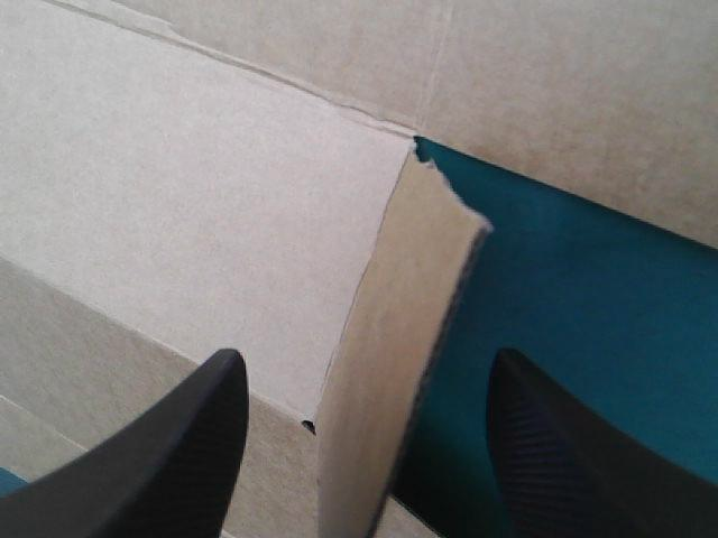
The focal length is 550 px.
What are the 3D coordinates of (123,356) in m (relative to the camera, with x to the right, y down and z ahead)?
(-0.094, 0.046, 0.223)

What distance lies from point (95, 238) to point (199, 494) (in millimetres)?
137

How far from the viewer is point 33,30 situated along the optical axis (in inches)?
7.90

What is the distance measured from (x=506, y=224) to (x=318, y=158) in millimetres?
59

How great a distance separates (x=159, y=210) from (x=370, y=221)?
7.7 centimetres

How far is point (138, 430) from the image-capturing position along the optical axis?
0.085 metres

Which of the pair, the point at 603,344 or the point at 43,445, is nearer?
the point at 603,344

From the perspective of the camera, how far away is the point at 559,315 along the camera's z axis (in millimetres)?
162

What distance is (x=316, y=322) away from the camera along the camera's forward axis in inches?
6.92

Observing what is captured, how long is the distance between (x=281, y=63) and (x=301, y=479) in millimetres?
151

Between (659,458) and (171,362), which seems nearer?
(659,458)

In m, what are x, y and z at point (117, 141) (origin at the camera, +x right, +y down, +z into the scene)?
(-0.084, -0.035, 0.194)

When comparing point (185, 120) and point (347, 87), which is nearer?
point (347, 87)

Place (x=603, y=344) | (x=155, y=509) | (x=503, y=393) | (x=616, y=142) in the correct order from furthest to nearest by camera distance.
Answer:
(x=603, y=344), (x=616, y=142), (x=503, y=393), (x=155, y=509)

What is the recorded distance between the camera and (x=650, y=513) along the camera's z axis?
6.4 centimetres

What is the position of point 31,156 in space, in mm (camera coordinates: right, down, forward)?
(-121, -32, 208)

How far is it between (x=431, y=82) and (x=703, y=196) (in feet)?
0.233

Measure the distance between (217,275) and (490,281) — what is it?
9.0 centimetres

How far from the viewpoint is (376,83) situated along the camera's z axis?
15.5 cm

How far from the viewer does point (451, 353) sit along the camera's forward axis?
0.610ft

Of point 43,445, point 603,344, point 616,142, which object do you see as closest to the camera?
point 616,142

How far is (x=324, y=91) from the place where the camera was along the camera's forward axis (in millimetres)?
163

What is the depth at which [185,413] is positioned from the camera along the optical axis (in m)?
0.090
